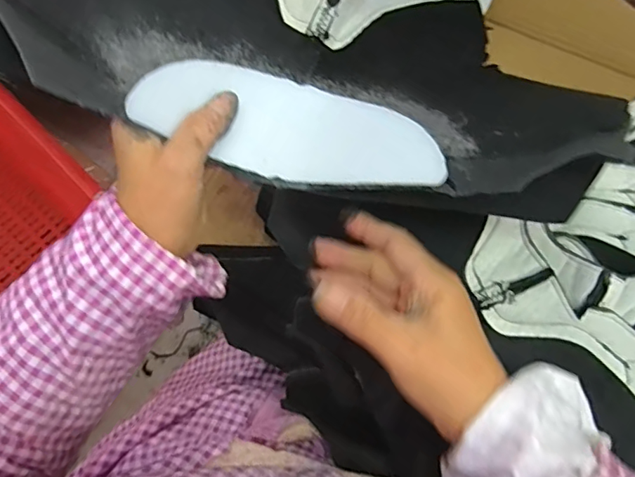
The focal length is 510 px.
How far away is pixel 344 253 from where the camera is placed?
1.140 feet

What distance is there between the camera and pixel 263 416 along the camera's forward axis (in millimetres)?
458

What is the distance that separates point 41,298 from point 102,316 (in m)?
0.037

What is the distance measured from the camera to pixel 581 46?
546mm

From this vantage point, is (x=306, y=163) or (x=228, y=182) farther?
(x=228, y=182)

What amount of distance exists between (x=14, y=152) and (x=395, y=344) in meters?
0.935

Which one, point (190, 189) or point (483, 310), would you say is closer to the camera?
point (190, 189)

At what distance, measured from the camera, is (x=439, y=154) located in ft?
0.962

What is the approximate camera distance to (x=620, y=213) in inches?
15.80

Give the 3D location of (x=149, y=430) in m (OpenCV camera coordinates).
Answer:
(-0.139, 0.155, 0.443)

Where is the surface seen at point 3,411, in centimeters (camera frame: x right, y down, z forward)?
(-17.8, 9.6, 30.2)

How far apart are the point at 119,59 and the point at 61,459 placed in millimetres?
254

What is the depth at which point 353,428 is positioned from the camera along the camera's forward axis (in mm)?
424

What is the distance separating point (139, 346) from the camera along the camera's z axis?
32.6cm

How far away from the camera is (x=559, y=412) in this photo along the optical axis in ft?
0.915

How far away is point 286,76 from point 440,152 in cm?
11.2

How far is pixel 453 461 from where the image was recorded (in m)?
0.276

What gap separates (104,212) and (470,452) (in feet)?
0.763

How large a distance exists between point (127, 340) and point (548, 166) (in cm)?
25.9

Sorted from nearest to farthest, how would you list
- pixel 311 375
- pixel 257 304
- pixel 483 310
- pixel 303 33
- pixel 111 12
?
pixel 111 12 < pixel 303 33 < pixel 483 310 < pixel 311 375 < pixel 257 304

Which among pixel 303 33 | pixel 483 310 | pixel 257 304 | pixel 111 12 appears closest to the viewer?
pixel 111 12

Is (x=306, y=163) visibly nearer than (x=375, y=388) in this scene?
Yes

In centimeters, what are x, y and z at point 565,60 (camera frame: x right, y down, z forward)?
(27.5, -19.9, 55.0)
